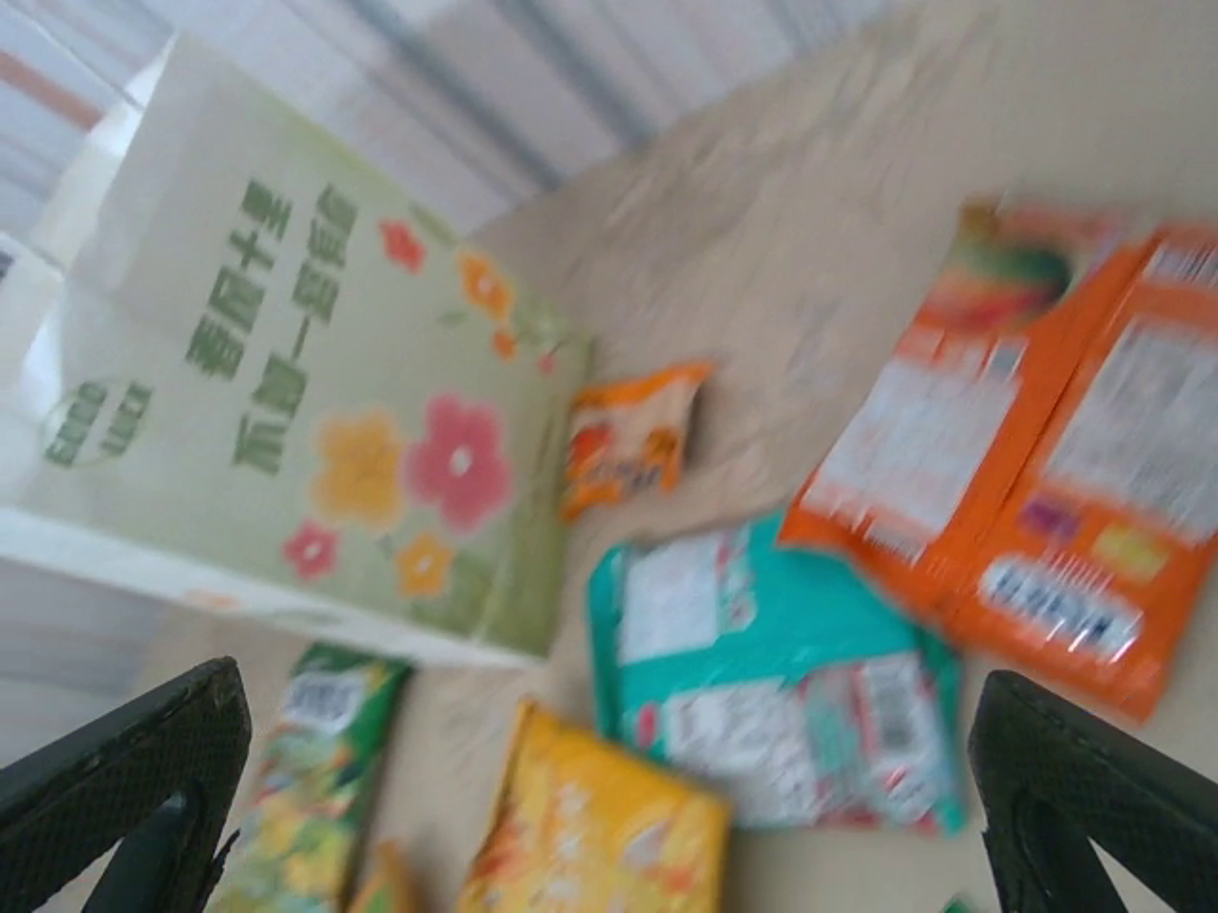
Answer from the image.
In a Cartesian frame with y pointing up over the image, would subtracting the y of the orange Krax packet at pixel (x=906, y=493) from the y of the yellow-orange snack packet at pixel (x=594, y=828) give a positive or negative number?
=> Negative.
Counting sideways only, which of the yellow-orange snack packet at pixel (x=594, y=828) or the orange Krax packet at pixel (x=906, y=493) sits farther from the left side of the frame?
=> The orange Krax packet.
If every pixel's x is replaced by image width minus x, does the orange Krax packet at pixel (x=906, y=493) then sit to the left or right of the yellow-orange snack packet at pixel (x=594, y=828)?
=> Left.
